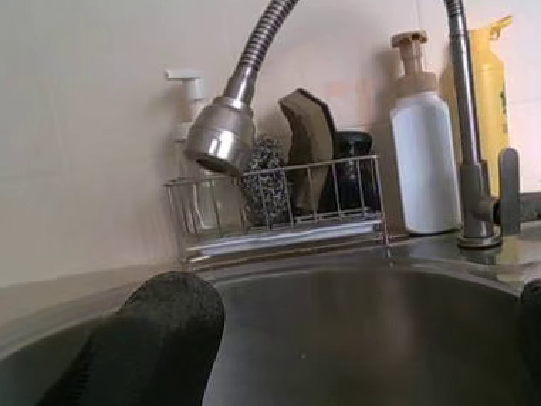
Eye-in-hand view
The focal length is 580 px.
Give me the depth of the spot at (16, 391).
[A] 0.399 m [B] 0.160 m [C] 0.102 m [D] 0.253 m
A
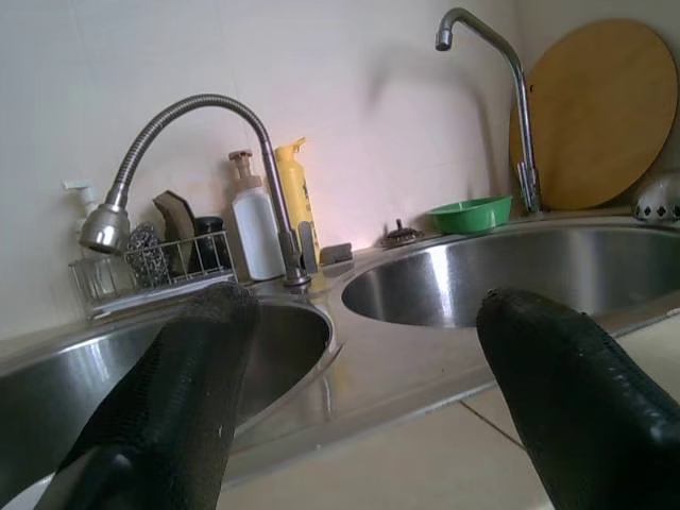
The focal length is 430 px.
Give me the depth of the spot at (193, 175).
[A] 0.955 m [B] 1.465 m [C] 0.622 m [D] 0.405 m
C
